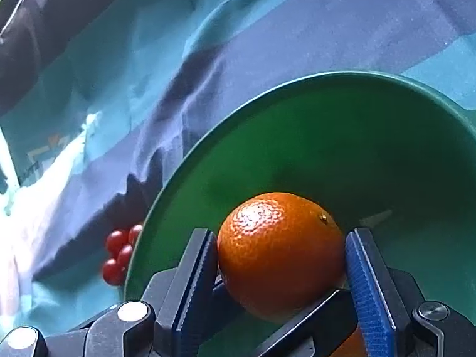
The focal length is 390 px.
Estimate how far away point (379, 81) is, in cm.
16.8
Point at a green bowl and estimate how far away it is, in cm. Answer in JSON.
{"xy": [445, 186], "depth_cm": 17.5}
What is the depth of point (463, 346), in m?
0.06
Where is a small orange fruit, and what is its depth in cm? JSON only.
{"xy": [281, 256], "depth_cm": 10.7}
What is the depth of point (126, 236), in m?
0.34
